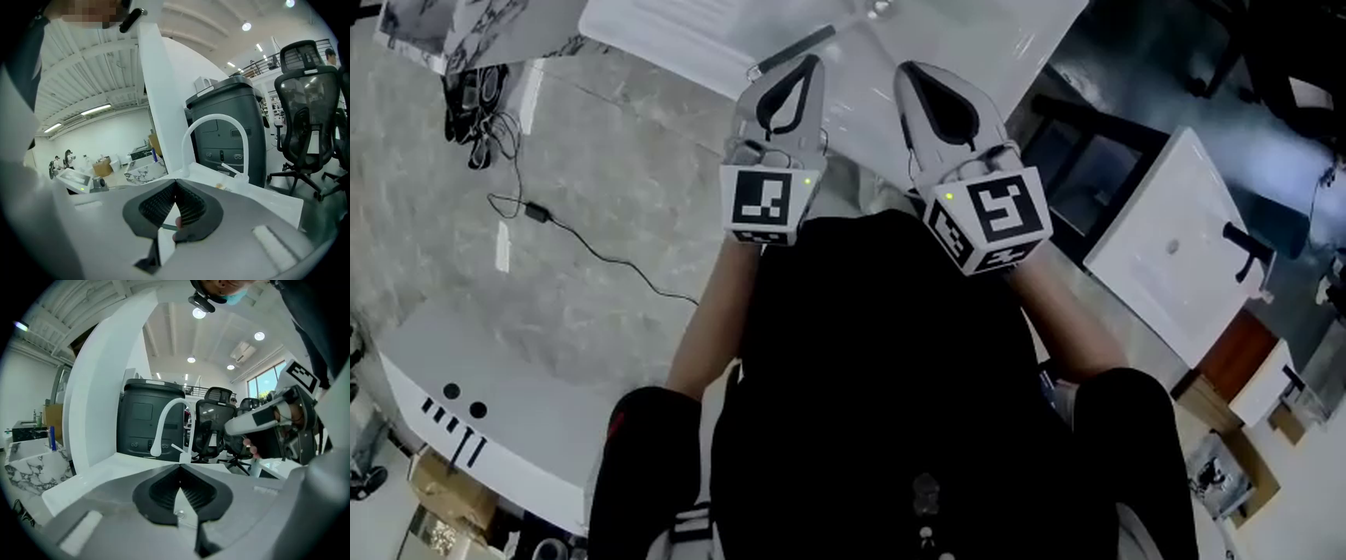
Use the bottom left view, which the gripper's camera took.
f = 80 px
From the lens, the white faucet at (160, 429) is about 21.3 cm away.
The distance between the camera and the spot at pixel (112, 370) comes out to 36.2 cm.
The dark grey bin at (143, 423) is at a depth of 57.0 cm.
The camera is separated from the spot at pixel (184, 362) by 486.0 cm.
